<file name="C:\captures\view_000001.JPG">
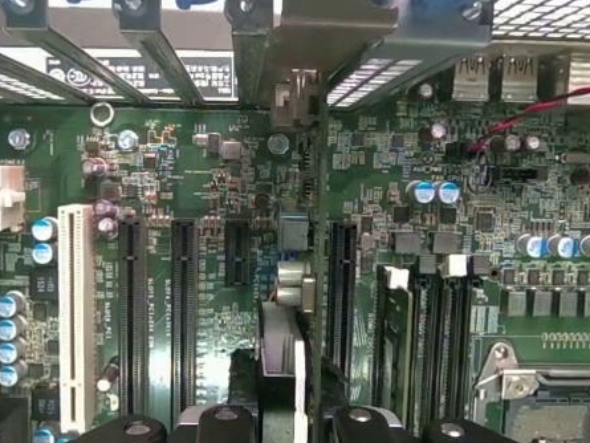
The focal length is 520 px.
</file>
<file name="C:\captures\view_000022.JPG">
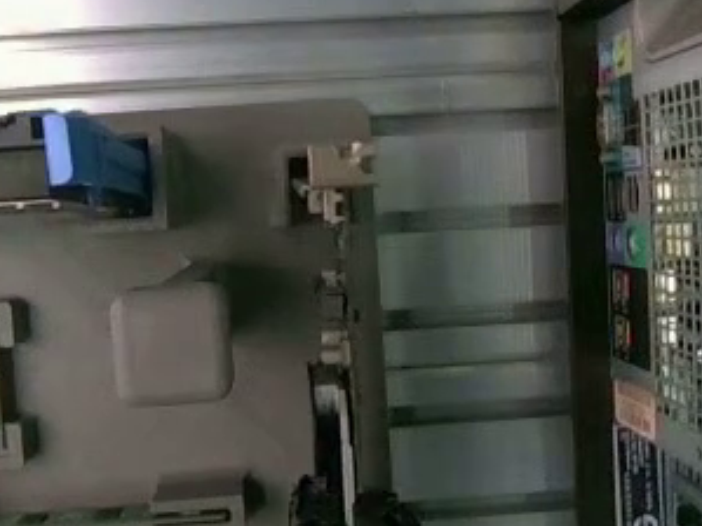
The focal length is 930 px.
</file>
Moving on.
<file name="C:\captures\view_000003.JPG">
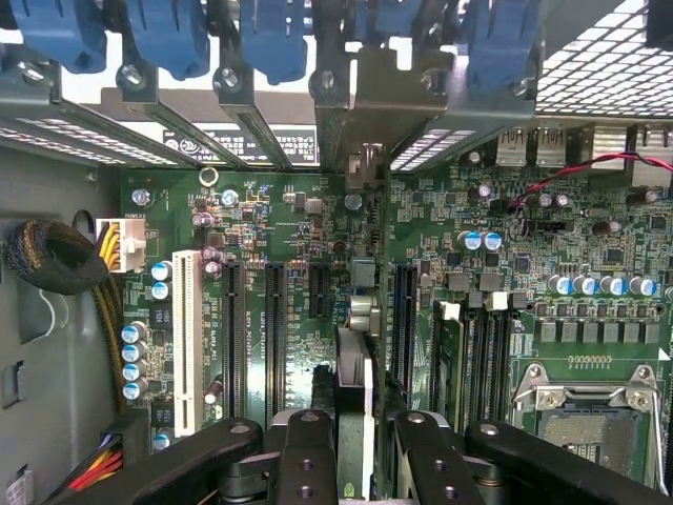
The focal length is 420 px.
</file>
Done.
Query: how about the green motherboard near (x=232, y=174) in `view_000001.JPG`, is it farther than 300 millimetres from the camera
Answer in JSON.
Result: {"result": false}
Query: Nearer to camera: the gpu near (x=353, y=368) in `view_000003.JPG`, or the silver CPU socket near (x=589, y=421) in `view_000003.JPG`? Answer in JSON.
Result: {"result": "gpu"}
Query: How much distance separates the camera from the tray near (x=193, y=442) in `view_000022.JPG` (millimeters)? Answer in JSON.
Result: {"result_mm": 374}
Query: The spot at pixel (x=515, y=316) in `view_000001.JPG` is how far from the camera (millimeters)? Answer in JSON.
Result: {"result_mm": 218}
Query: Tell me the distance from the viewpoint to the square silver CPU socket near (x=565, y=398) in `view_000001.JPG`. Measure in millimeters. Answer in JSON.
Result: {"result_mm": 222}
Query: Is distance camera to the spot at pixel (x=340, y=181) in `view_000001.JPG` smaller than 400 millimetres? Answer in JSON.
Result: {"result": true}
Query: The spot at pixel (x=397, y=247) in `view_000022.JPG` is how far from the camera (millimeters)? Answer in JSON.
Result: {"result_mm": 382}
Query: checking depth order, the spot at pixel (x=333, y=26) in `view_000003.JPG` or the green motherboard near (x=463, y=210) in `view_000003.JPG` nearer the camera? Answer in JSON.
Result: {"result": "spot at pixel (x=333, y=26) in `view_000003.JPG`"}
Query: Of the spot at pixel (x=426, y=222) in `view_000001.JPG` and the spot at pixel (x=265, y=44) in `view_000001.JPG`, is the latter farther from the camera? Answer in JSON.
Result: {"result": false}
